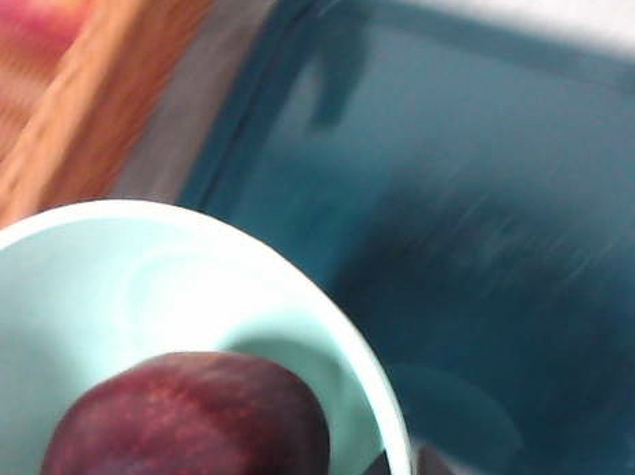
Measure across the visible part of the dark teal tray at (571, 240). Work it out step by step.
Physical size ≈ 15.9 cm
Opposite edges: (483, 468), (593, 54)
Size in the image = √((593 - 483)² + (468 - 54)²) = 428 px
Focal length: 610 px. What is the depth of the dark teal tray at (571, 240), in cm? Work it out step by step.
Depth = focal length · physical size / size in the image = 610 · 15.9 / 428 = 22.7 cm
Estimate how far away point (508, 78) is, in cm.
24.1
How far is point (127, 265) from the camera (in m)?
0.143
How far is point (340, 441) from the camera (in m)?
0.151
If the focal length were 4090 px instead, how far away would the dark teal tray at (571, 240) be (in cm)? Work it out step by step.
Depth = focal length · physical size / size in the image = 4090 · 15.9 / 428 = 151.9 cm
